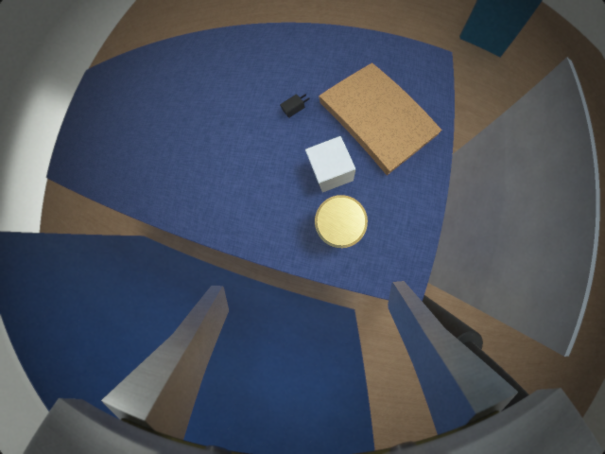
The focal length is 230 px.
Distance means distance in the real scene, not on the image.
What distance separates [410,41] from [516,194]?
495mm

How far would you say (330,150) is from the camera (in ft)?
1.17

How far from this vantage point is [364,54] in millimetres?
432

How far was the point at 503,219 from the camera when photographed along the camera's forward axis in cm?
50.1

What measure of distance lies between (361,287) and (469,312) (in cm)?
132.4

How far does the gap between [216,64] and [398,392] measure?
194.5 centimetres

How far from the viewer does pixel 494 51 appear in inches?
44.72

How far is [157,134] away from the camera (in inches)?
20.20

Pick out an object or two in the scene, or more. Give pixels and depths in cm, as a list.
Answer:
- can (340,221): 31.8 cm
- charger (293,105): 42.4 cm
- block (331,164): 35.5 cm
- box (380,116): 39.2 cm

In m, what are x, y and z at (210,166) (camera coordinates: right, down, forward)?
(-0.203, -0.132, 0.477)

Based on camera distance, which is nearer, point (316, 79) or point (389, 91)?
point (389, 91)

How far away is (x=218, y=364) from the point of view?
0.50 meters

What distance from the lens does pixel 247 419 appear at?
0.34 meters

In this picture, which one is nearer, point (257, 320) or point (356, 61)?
point (356, 61)

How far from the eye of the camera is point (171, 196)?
0.49 meters

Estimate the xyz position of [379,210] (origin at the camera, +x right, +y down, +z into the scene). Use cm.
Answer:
(14.2, -3.1, 41.6)

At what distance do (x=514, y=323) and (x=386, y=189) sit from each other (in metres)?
0.45

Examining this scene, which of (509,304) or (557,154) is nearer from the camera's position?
(557,154)
